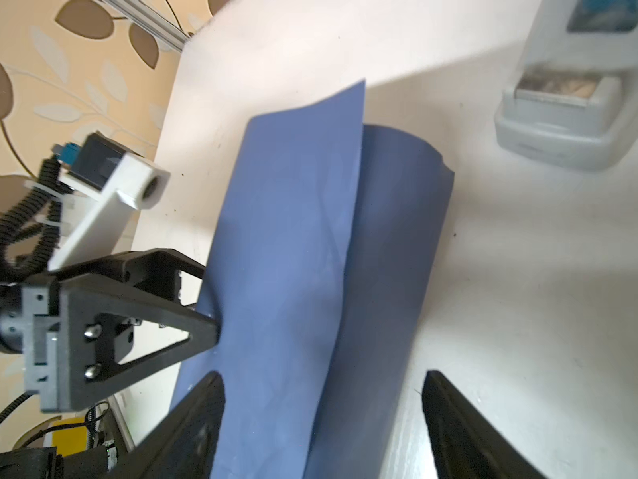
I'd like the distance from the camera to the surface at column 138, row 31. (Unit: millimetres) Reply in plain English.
It's about 617 mm away.
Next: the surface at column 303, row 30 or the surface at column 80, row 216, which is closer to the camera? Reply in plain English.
The surface at column 80, row 216 is nearer.
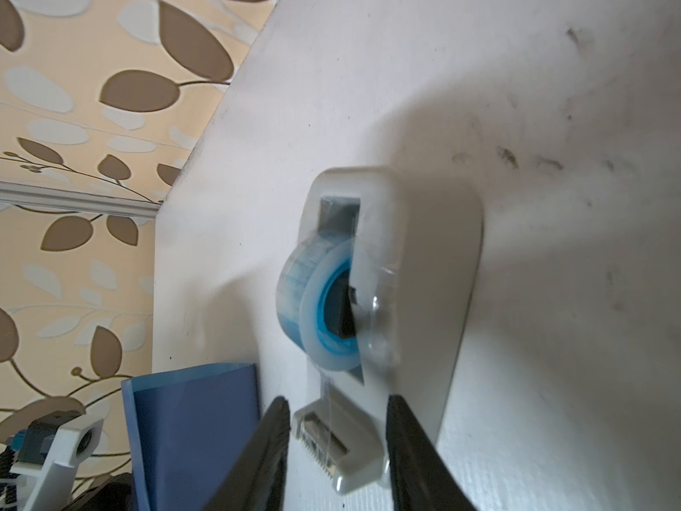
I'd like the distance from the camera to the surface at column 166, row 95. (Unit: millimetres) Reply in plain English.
It's about 390 mm away.
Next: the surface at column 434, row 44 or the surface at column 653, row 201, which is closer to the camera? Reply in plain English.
The surface at column 653, row 201 is nearer.
